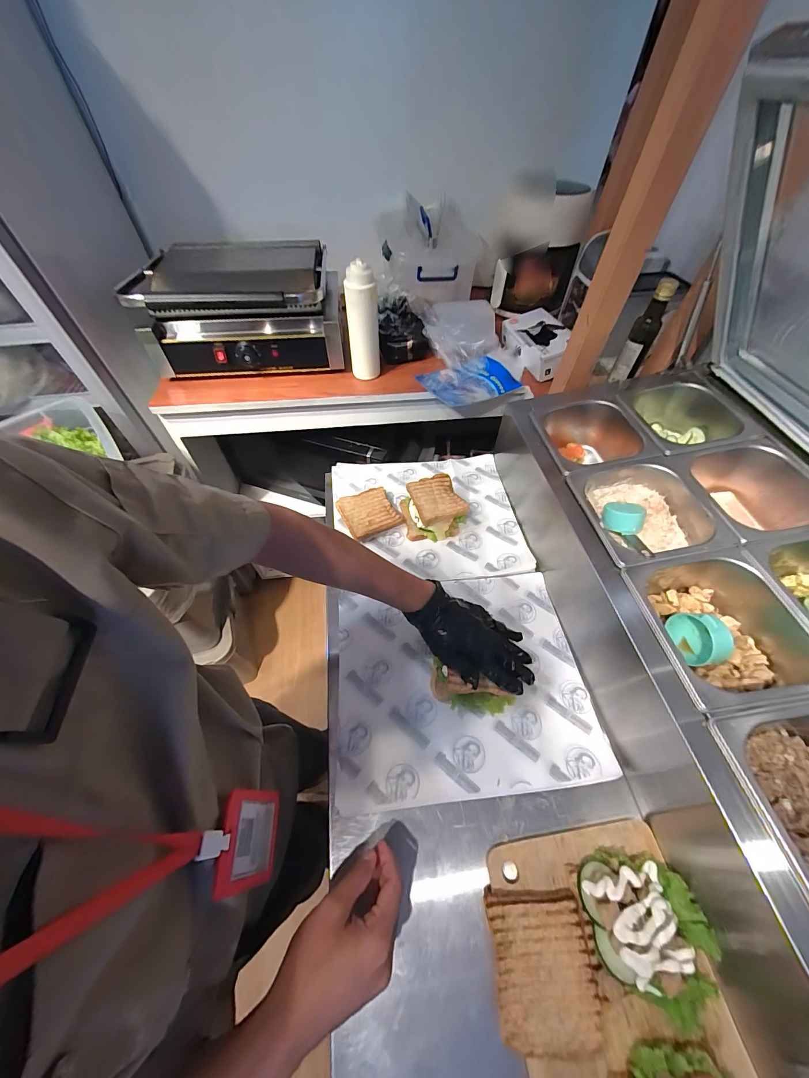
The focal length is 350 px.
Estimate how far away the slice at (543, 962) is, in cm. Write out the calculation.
Opposite edges: (536, 890), (559, 1060)
True size: about 16.8 cm
Apparent size = sqrt((559 - 536)^2 + (1060 - 890)^2) = 172 px
Depth = focal length * true size / apparent size = 350 * 16.8 / 172 = 34.2 cm
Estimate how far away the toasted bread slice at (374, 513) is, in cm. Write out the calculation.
Opposite edges: (344, 524), (391, 503)
True size: about 10.1 cm
Apparent size = sqrt((391 - 344)^2 + (524 - 503)^2) = 51 px
Depth = focal length * true size / apparent size = 350 * 10.1 / 51 = 69.3 cm
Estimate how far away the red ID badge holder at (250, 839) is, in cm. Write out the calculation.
Opposite edges: (252, 790), (240, 894)
True size: about 9.5 cm
Apparent size = sqrt((252 - 240)^2 + (894 - 790)^2) = 105 px
Depth = focal length * true size / apparent size = 350 * 9.5 / 105 = 31.7 cm
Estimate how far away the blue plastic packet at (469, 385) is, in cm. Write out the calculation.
Opposite edges: (417, 376), (521, 386)
True size: about 25.4 cm
Apparent size = sqrt((521 - 417)^2 + (386 - 376)^2) = 104 px
Depth = focal length * true size / apparent size = 350 * 25.4 / 104 = 85.5 cm
